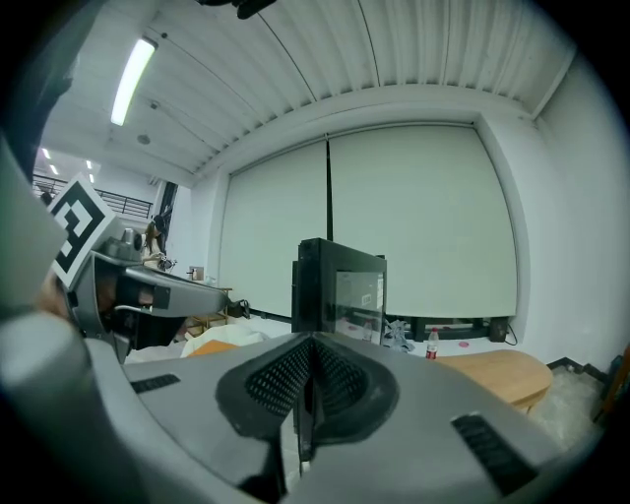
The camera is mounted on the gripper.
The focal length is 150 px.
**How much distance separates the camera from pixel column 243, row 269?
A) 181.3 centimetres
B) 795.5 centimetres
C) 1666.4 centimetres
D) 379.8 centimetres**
A

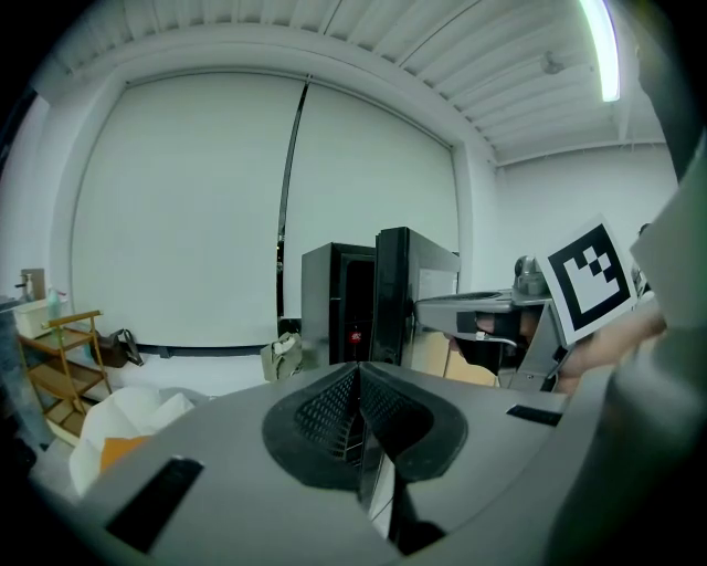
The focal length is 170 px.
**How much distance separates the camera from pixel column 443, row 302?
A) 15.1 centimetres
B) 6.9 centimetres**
A

